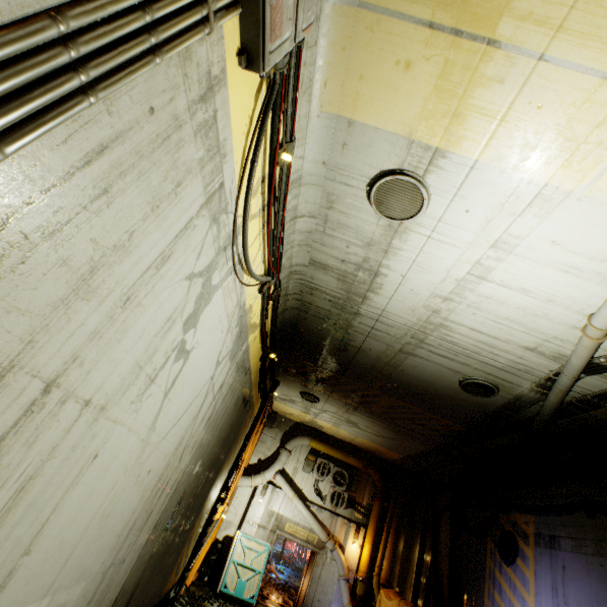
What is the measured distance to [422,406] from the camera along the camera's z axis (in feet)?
32.0

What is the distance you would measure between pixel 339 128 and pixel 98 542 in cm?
511

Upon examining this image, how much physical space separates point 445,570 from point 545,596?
4.85 meters

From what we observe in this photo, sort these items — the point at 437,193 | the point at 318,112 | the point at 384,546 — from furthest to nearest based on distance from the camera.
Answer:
1. the point at 384,546
2. the point at 437,193
3. the point at 318,112

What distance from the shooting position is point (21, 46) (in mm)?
1046

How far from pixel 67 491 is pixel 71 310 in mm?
1486

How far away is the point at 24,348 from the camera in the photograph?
156 cm

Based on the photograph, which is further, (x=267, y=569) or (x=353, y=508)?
(x=267, y=569)

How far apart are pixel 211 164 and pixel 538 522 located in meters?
11.4

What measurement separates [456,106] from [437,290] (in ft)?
9.94

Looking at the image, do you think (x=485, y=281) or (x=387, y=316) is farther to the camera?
(x=387, y=316)

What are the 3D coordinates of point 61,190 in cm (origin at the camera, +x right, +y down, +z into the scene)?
(-105, -49, 141)

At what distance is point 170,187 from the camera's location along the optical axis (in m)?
2.10

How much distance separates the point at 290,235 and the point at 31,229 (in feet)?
14.5

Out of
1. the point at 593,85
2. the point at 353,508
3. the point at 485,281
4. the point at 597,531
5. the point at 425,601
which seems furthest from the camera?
the point at 353,508

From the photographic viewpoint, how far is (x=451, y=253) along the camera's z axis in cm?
490

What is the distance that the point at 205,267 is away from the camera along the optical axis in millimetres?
3063

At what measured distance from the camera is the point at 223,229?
3.10 meters

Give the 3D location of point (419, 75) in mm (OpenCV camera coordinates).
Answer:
(1198, -2354, 3272)

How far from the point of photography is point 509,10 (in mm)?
2666

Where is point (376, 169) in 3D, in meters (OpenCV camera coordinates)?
(0.98, -1.79, 4.27)

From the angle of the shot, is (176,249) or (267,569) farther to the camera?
(267,569)

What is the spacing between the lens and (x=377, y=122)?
379 centimetres
